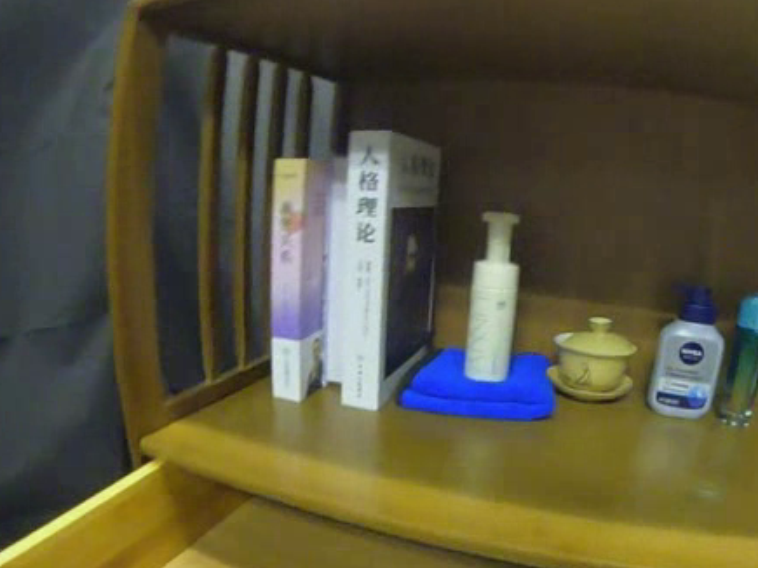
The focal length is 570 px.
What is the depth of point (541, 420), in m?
0.492
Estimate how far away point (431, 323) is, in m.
0.623
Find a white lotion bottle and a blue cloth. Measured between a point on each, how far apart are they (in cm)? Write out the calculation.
White lotion bottle: at (494, 291), depth ≈ 52.7 cm
Blue cloth: at (439, 391), depth ≈ 49.8 cm
Gap across the image ≈ 11.6 cm
Depth gap = 52.7 − 49.8 = 2.9 cm
Straight-line distance = √(gap across the image² + depth gap²) = √(11.6² + 2.9²) = 12.0 cm
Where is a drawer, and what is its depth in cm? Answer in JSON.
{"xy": [168, 535], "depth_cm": 40.3}
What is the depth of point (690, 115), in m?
0.501
